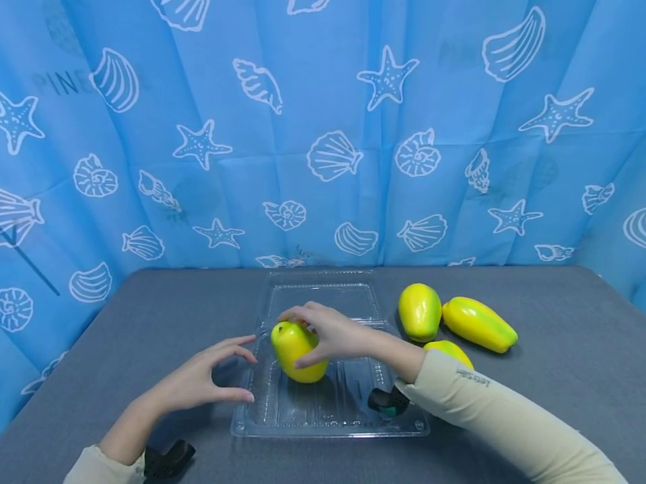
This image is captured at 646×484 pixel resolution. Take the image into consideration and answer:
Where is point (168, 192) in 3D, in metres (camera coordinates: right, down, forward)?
(-0.304, -0.109, 0.611)

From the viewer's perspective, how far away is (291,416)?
433 millimetres

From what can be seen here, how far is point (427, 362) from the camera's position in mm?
340

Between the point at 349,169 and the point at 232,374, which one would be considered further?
the point at 349,169

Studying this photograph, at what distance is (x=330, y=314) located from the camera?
1.303ft

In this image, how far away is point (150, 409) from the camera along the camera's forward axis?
0.34m

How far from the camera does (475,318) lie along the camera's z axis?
1.664 ft

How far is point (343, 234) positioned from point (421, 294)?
0.21m

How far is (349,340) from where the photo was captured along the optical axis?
37.4cm

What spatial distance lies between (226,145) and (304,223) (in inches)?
8.74

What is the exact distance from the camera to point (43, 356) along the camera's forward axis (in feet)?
1.65

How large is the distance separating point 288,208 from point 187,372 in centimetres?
36.5

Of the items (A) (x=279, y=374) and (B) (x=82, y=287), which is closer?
(A) (x=279, y=374)

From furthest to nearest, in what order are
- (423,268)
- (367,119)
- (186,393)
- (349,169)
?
(423,268), (349,169), (367,119), (186,393)

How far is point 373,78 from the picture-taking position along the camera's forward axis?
47.8 cm

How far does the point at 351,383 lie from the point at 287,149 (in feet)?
1.42

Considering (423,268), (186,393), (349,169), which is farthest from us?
(423,268)

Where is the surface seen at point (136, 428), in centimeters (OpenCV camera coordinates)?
(-19.7, 21.9, 33.0)

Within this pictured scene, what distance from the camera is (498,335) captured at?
0.49 meters

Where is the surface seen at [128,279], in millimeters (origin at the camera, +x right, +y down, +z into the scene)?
(-437, 93, 697)

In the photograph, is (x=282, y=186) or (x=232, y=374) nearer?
(x=232, y=374)

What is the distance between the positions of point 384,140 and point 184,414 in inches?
21.88

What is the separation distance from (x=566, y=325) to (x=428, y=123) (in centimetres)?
44.5
